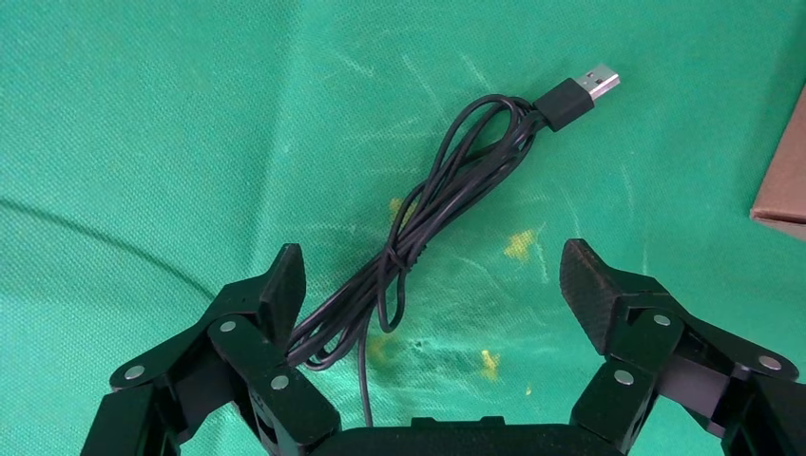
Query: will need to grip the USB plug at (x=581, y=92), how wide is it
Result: ~0.6 inches.
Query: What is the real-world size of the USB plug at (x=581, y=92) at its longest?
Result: ~1.3 inches.
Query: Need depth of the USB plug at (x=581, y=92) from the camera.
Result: ~6.4 inches.
